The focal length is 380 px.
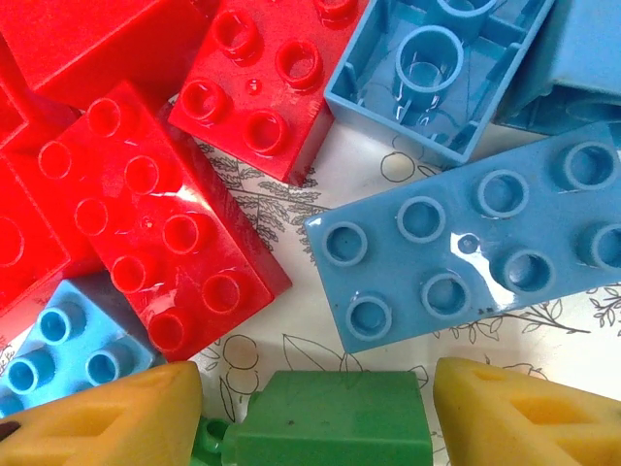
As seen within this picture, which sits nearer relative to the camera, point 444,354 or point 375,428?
point 375,428

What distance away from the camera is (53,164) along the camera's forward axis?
9.1cm

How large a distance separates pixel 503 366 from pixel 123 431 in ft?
0.284

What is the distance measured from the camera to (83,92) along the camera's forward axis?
8.6 centimetres

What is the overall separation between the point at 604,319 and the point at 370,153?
0.071 meters

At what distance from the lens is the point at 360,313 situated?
0.266 ft

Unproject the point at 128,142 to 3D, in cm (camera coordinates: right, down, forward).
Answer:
(-4.4, -2.1, 8.9)

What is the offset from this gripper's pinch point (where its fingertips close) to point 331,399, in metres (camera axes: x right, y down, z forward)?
(0.003, 0.003, -0.006)

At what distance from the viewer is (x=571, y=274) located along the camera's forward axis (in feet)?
0.243

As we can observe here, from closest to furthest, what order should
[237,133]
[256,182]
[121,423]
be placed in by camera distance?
[121,423], [237,133], [256,182]

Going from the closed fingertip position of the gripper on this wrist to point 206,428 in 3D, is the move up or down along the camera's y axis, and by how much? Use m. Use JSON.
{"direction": "down", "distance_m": 0.020}

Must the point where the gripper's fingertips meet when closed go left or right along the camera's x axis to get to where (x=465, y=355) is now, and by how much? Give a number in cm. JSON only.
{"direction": "right", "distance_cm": 3.8}

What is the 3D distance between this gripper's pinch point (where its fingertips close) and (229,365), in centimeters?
2.9

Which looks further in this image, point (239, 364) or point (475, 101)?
point (239, 364)

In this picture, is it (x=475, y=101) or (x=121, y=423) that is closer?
(x=121, y=423)

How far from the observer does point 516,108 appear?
7.8 cm

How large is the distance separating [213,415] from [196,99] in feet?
0.285

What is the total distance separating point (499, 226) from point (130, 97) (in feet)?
0.284

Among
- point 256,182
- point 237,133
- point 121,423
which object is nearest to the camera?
point 121,423

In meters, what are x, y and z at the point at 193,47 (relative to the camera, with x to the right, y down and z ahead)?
(-0.028, -0.044, 0.089)

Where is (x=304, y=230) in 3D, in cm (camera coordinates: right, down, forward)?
(-0.2, -0.1, 10.3)

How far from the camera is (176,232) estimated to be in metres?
0.088

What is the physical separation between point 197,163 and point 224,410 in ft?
0.230

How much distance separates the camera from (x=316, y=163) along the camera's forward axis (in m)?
0.102

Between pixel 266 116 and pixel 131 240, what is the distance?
0.044 m

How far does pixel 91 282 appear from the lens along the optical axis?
3.84 inches

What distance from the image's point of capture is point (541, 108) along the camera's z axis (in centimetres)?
8.3
